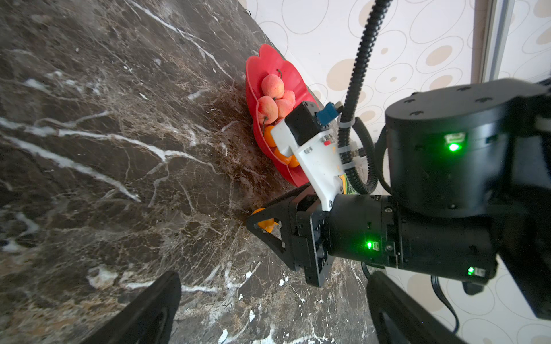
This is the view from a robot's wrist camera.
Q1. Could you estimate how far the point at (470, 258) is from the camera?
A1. Around 4.8 inches.

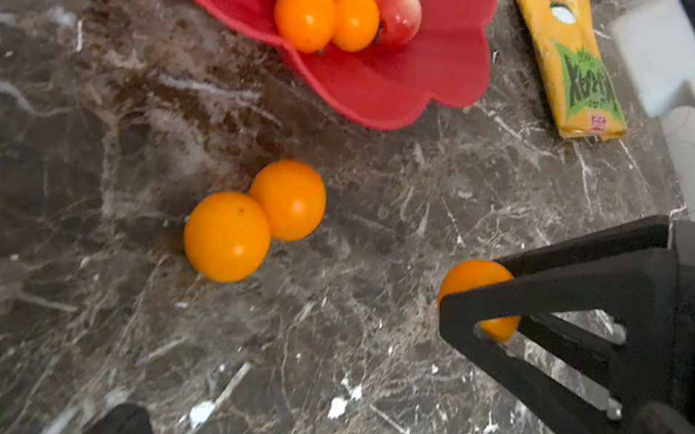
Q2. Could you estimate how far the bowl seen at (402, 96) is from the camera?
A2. Around 10.0 inches.

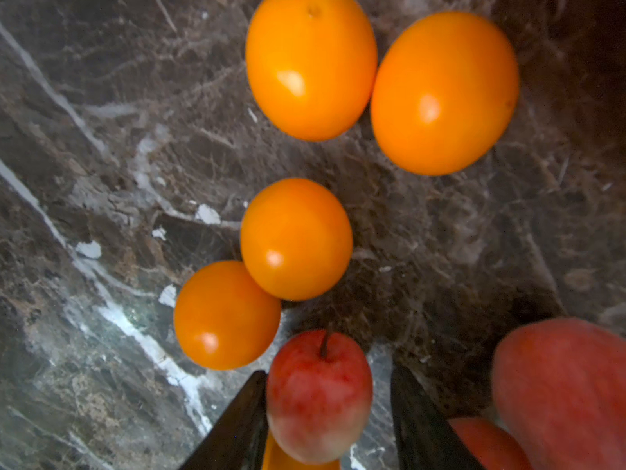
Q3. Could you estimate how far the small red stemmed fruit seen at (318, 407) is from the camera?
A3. Around 3.0 inches.

